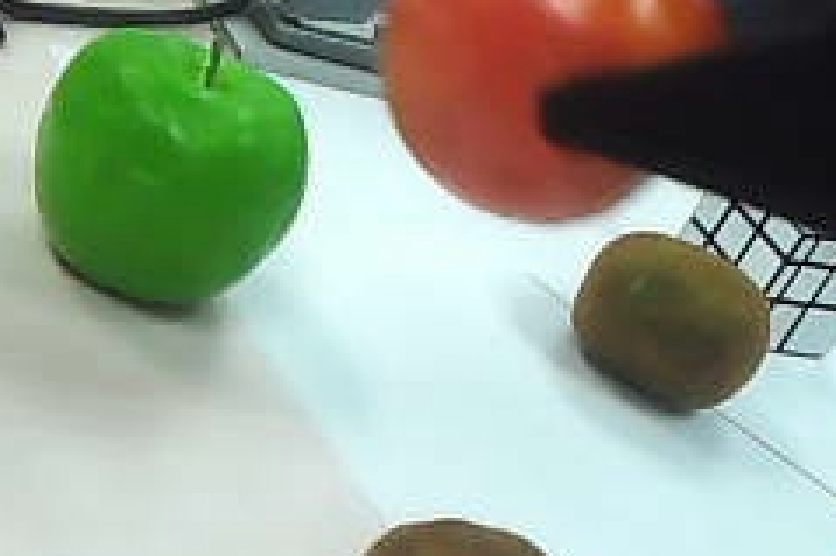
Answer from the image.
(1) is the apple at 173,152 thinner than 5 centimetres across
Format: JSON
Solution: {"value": false}
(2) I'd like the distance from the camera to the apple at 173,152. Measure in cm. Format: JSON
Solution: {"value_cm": 44.1}
